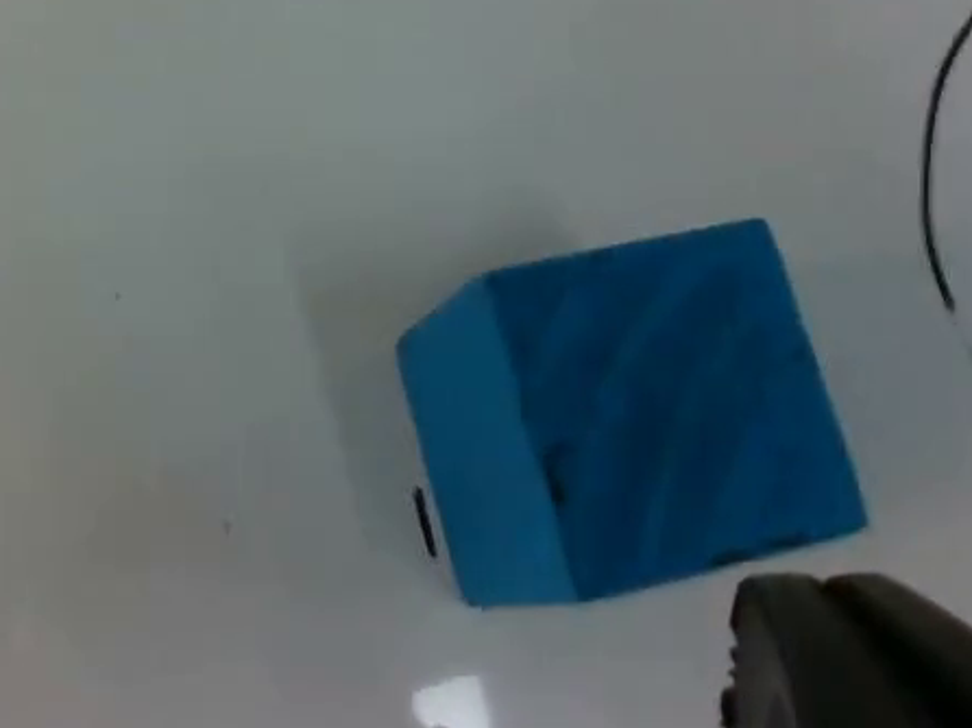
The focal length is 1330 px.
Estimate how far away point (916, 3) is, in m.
0.30
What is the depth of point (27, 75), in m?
0.25
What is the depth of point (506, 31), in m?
0.27
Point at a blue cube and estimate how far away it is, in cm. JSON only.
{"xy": [622, 408], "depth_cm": 19.8}
